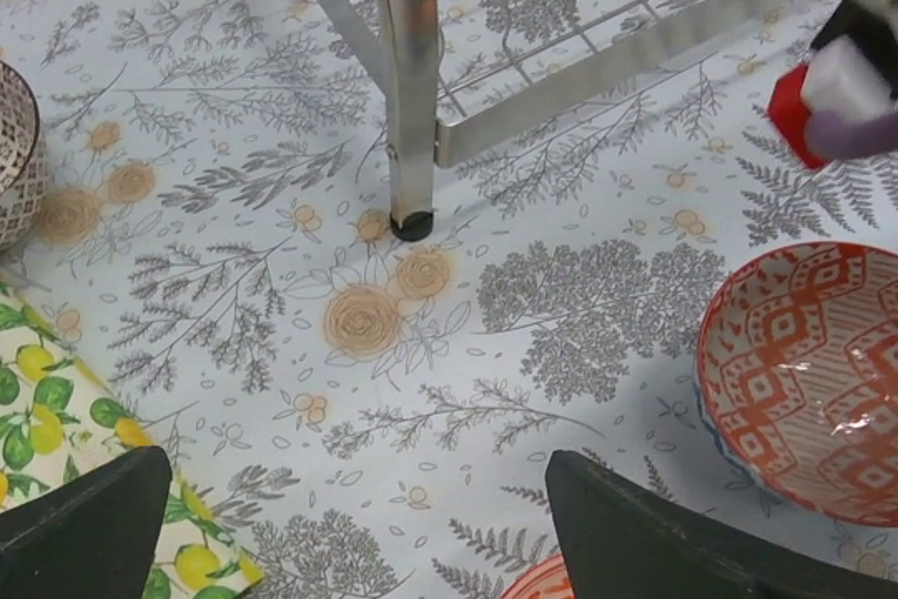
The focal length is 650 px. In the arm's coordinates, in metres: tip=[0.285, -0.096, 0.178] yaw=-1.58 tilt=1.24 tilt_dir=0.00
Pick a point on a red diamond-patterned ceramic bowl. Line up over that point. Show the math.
Red diamond-patterned ceramic bowl: at (802, 350)
Going straight down, the gripper lands at: (377, 547)
Error right in the image ≈ 0.199 m
Error up in the image ≈ 0.085 m
Image right, in the arm's axes = (cos(yaw), sin(yaw)) = (cos(-1.58), sin(-1.58)) = (-0.009, -1.000)
Image up, in the arm's axes = (-sin(yaw), cos(yaw)) = (1.000, -0.009)
Move = error right * image right + error up * image up = 0.199 * (-0.009, -1.000) + 0.085 * (1.000, -0.009) = (0.083, -0.200) m
Target = tip + move = (0.285, -0.096) + (0.083, -0.200) = (0.368, -0.296) m
Length of the move = sqrt(0.083^2 + (-0.200)^2) = 0.217 m
Lined up before moving (within 0.02 m)? 0.217 >= 0.02, so no
